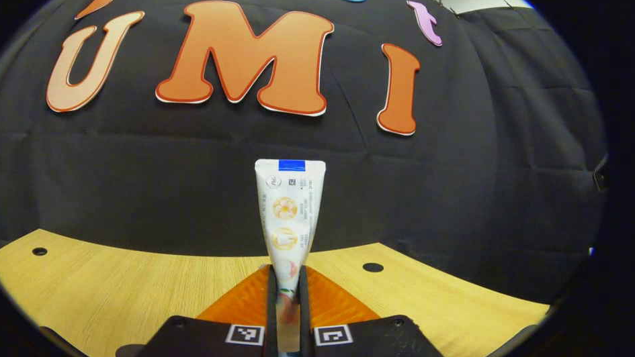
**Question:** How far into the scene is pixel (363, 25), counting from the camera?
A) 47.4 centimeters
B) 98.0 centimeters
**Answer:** A) 47.4 centimeters

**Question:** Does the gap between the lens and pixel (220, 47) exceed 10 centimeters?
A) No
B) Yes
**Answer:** B) Yes

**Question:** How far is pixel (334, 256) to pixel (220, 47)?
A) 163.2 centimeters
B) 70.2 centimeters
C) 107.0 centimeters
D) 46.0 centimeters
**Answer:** B) 70.2 centimeters

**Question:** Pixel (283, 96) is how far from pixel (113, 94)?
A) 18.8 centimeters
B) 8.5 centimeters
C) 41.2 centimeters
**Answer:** C) 41.2 centimeters

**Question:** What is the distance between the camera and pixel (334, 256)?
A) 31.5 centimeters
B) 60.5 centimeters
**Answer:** B) 60.5 centimeters

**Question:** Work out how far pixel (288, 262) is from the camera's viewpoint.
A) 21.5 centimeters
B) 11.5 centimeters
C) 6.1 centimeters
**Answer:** B) 11.5 centimeters

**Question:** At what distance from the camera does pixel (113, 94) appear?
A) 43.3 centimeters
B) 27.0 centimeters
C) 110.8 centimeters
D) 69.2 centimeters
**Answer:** B) 27.0 centimeters

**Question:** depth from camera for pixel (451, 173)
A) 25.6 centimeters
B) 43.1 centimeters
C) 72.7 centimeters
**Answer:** C) 72.7 centimeters

